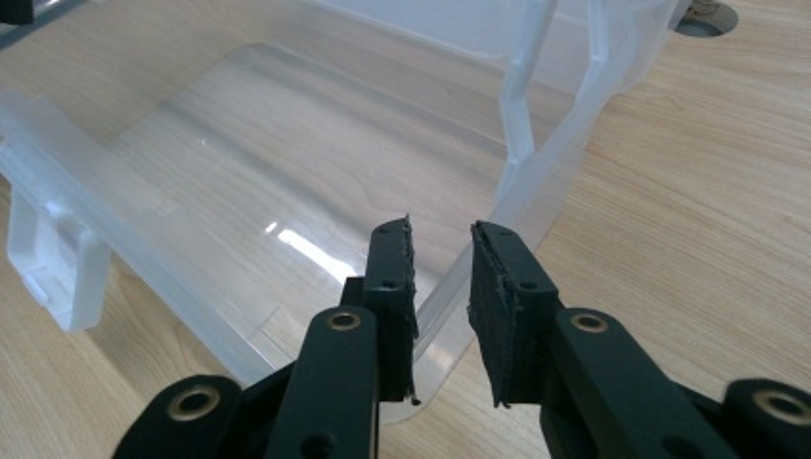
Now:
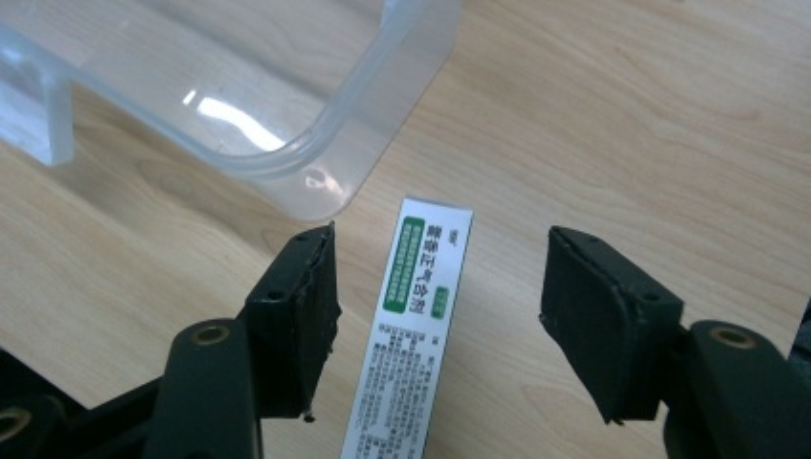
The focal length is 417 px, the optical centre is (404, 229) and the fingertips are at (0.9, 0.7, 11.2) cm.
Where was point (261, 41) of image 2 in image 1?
[338, 191]
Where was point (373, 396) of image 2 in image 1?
out of view
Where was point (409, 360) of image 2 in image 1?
out of view
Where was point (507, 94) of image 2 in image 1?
[638, 270]
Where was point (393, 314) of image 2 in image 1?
out of view
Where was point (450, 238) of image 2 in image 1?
out of view
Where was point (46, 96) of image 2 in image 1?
[82, 254]
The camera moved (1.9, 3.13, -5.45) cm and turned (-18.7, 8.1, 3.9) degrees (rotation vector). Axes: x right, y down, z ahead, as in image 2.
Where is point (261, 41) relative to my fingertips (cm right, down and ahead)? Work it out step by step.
In image 1: (338, 191)
Lens distortion: small, but the parallax is too slight for a reliable depth
Depth by eye ≈ 28.5 cm
Right of the camera ≈ -9.9 cm
Down from the camera ≈ -13.0 cm
Offset = (right, down, depth) - fingertips = (-9.9, -13.0, 28.5) - (0.9, 0.7, 11.2) = (-10.8, -13.7, 17.3) cm
Would the fingertips close on that exact spot? no
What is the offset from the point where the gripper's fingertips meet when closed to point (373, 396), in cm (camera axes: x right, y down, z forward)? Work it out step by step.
In image 1: out of view, so can't triangulate
Depth by eye ≈ 14.5 cm
Right of the camera = (x - centre x) * depth / focal length = (373 - 404) * 14.5 / 417 = -1.1 cm
Down from the camera = (y - centre y) * depth / focal length = (396 - 229) * 14.5 / 417 = 5.8 cm
Offset = (right, down, depth) - fingertips = (-1.1, 5.8, 14.5) - (0.9, 0.7, 11.2) = (-2.0, 5.1, 3.3) cm
Would the fingertips close on that exact spot? no
